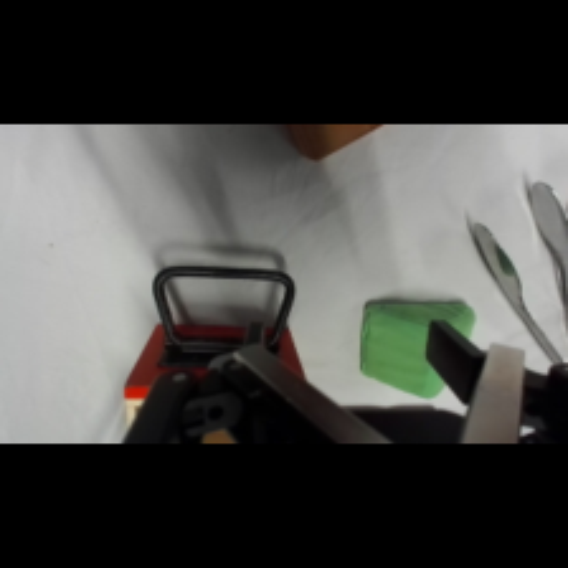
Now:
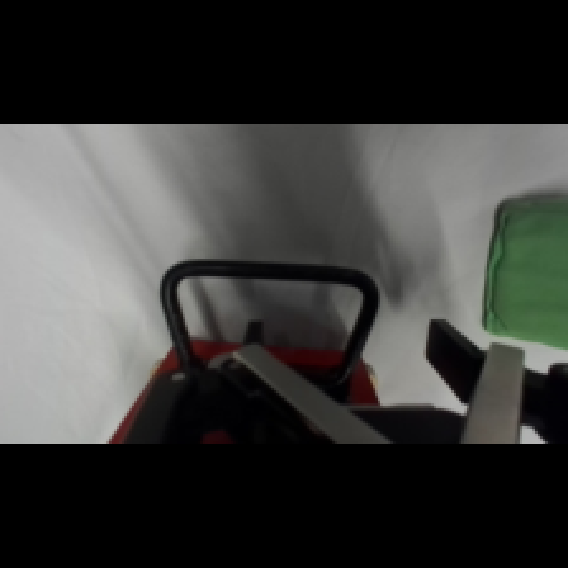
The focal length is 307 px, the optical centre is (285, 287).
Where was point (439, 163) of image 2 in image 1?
[329, 280]
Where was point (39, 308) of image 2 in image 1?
[54, 368]
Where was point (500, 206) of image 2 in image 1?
[367, 303]
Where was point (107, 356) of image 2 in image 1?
[105, 397]
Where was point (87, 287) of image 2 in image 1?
[92, 354]
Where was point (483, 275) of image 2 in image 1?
[360, 340]
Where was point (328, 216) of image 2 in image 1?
[260, 309]
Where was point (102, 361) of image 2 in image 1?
[101, 400]
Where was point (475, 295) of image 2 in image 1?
[356, 352]
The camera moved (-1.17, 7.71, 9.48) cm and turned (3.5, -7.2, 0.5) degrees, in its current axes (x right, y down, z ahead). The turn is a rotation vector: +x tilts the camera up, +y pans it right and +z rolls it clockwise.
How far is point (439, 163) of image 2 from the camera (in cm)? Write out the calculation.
In image 1: (329, 280)
Lens distortion: small
Without the rotation = (329, 280) rotated by (-3.5, 7.2, -0.5) degrees = (369, 298)
Disparity in y = 298 - 163 = 135 px
Pixels from centre = 298 - 287 = 11 px
Depth = (focal length * move down - pixels from centre * move ahead) / disparity = (307 * 7.71 - 11 * 9.48) / 135 = (2366.97 - 104.28) / 135 = 2262.69 / 135 = 16.8 cm
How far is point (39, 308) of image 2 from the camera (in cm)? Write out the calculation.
In image 1: (54, 368)
Lens distortion: small
Without the rotation = (54, 368) rotated by (-3.5, 7.2, -0.5) degrees = (107, 383)
Disparity in y = 383 - 308 = 75 px
Pixels from centre = 383 - 287 = 96 px
Depth = (focal length * move down - pixels from centre * move ahead) / disparity = (307 * 7.71 - 96 * 9.48) / 75 = (2366.97 - 910.08) / 75 = 1456.89 / 75 = 19.4 cm
